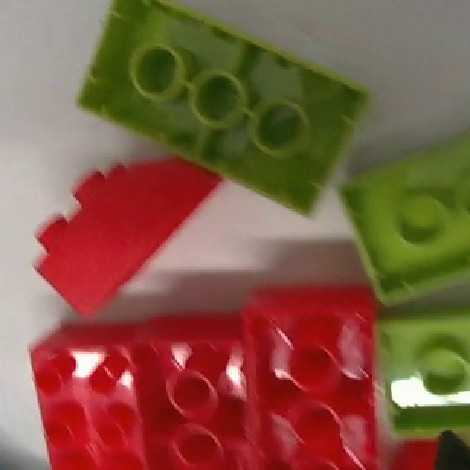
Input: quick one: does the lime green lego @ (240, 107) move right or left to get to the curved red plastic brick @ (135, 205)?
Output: left
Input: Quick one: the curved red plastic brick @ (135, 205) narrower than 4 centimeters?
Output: Yes
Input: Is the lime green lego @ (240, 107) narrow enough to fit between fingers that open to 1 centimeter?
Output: No
